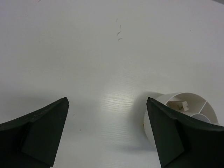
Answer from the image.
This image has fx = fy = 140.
tool tip to the small beige block at (182,106) along axis	2.9 inches
TCP lateral offset to the small beige block at (182,106)	right 6.3 inches
